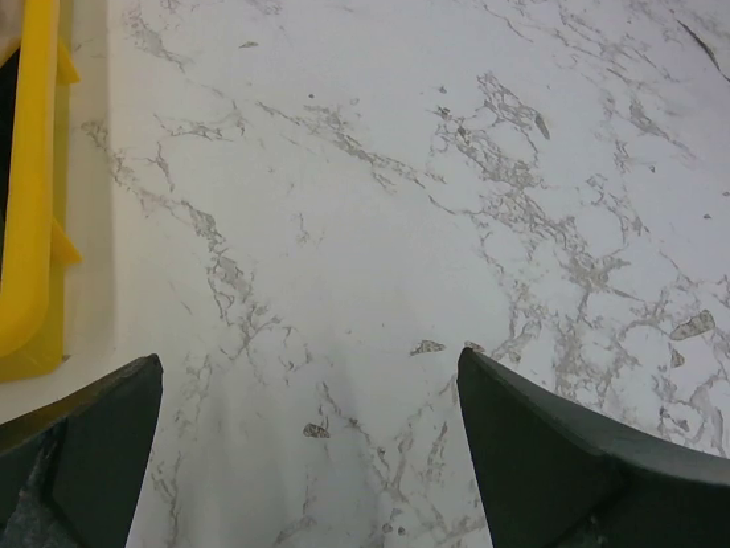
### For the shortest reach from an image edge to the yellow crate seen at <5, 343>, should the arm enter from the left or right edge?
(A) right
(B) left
B

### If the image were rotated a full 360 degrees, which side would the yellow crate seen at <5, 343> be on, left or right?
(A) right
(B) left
B

